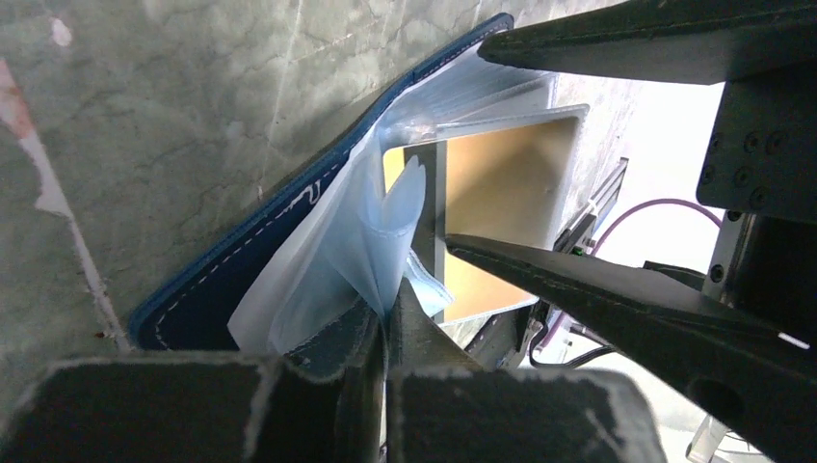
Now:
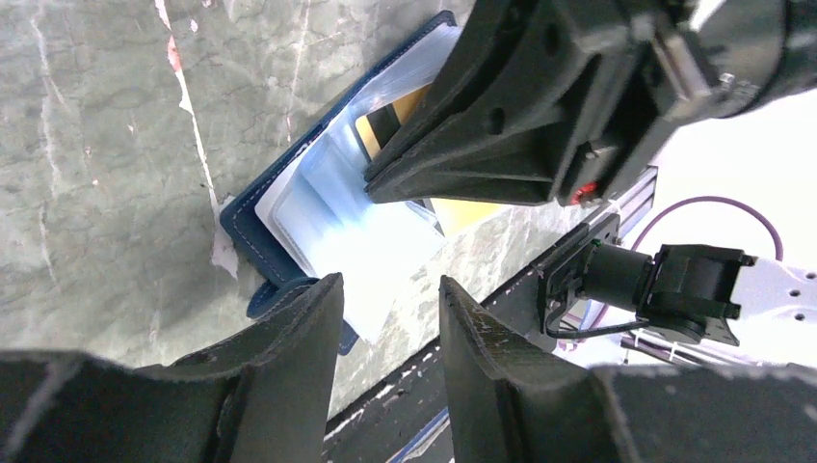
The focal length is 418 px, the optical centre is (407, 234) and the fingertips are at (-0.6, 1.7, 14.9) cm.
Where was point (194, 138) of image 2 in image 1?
[76, 260]
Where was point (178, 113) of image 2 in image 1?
[35, 221]
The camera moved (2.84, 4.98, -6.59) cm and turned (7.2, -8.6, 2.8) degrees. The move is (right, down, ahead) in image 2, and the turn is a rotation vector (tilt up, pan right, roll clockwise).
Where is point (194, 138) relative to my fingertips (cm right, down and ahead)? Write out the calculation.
Same point in image 1: (76, 260)
Lens distortion: small
Without the rotation = (76, 260) rotated by (-7.2, 8.6, -2.8) degrees = (166, 322)
Shift in y = 322 - 138 = 184 px
Pixels from centre = 322 - 234 = 88 px
Depth = (focal length * move down - pixels from centre * move ahead) / shift = (418 * 4.98 - 88 * (-6.59)) / 184 = (2081.64 - (-579.92)) / 184 = 2661.56 / 184 = 14.5 cm
Right of the camera = (x - centre x) * depth / focal length = (194 - 407) * 14.5 / 418 = -7.4 cm
Down from the camera = (y - centre y) * depth / focal length = (138 - 234) * 14.5 / 418 = -3.3 cm
From the fingertips = (right, down, depth) - fingertips = (-7.4, -3.3, 14.5) - (-0.6, 1.7, 14.9) = (-6.8, -5.0, -0.4) cm
Would the fingertips close on that exact spot? no
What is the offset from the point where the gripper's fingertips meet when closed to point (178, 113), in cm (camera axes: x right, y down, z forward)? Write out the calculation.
Same point in image 1: (35, 221)
Lens distortion: small
Without the rotation = (35, 221) rotated by (-7.2, 8.6, -2.8) degrees = (134, 287)
Shift in y = 287 - 113 = 174 px
Pixels from centre = 287 - 234 = 53 px
Depth = (focal length * move down - pixels from centre * move ahead) / shift = (418 * 4.98 - 53 * (-6.59)) / 174 = (2081.64 - (-349.27)) / 174 = 2430.91 / 174 = 14.0 cm
Right of the camera = (x - centre x) * depth / focal length = (178 - 407) * 14.0 / 418 = -7.7 cm
Down from the camera = (y - centre y) * depth / focal length = (113 - 234) * 14.0 / 418 = -4.1 cm
From the fingertips = (right, down, depth) - fingertips = (-7.7, -4.1, 14.0) - (-0.6, 1.7, 14.9) = (-7.1, -5.8, -0.9) cm
Would the fingertips close on that exact spot? no
